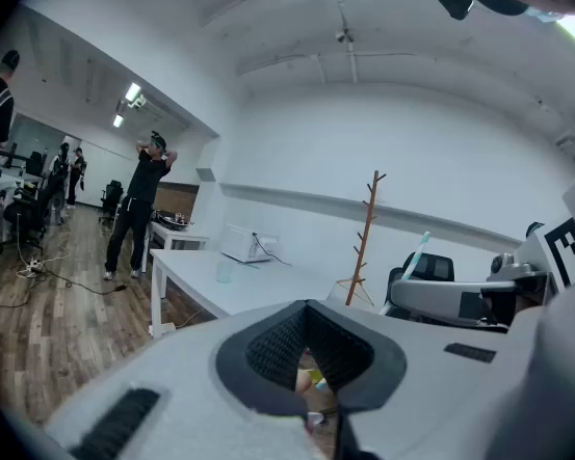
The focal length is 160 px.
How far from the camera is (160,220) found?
61.61 inches

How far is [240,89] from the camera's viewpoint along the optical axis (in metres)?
1.93

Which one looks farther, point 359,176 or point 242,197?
point 242,197

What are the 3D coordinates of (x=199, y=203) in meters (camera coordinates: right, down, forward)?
(-1.332, -0.395, 2.206)

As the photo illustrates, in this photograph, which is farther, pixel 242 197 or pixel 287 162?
pixel 242 197

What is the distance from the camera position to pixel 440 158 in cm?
100.1

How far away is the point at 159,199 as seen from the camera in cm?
334.9

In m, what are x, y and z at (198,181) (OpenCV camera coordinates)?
(-1.556, -0.828, 2.485)

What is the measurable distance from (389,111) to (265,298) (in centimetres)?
207.4

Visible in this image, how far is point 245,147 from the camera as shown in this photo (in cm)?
198.0

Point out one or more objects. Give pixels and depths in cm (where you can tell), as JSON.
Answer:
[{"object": "cup", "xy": [223, 270], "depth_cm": 72.9}, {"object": "straw", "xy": [418, 253]}]

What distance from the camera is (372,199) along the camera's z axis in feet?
3.64

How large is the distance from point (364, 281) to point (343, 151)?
130.3cm

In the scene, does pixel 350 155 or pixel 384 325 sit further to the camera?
pixel 350 155

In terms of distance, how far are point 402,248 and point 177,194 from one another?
3.94m

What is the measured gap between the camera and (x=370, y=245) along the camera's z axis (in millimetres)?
1332

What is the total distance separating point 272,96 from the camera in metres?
1.95

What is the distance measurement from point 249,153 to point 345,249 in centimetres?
169.7
